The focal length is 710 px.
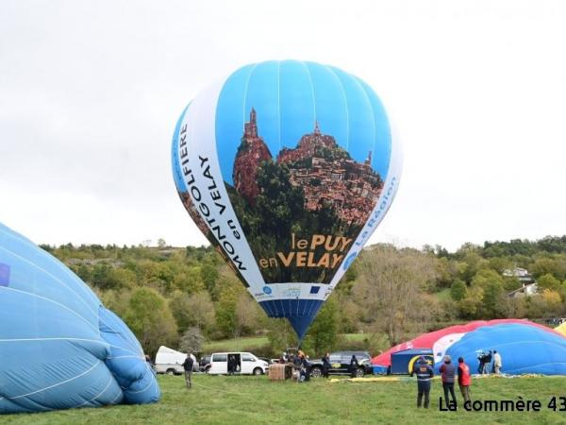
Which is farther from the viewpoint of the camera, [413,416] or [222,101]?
[222,101]

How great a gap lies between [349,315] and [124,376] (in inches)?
1667

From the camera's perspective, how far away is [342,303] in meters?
56.2

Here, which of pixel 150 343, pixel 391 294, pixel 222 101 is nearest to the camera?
pixel 222 101

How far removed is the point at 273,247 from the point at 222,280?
55205 millimetres

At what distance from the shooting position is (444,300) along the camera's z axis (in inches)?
2744

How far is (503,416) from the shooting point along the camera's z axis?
1227 centimetres

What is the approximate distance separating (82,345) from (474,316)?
198 ft

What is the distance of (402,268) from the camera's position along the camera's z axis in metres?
46.0

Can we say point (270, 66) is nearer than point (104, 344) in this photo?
No

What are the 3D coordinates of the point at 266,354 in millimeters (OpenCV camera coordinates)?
(-1171, 10079, 50722)

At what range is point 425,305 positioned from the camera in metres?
47.8

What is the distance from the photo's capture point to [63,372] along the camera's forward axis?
38.8 ft

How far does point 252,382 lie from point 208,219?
533cm

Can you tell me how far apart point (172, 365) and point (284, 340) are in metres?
11.9

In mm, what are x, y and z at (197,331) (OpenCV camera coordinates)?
(-6740, 9422, 56425)

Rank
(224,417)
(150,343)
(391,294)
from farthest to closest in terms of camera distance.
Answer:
(150,343) > (391,294) > (224,417)

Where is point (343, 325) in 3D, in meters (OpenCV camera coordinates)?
(4.54, 8.41, 53.27)

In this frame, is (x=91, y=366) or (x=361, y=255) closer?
(x=91, y=366)

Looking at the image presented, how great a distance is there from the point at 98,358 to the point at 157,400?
237 centimetres

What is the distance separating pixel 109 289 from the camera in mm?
75112

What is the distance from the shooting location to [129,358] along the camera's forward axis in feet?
43.2

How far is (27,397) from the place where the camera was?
449 inches
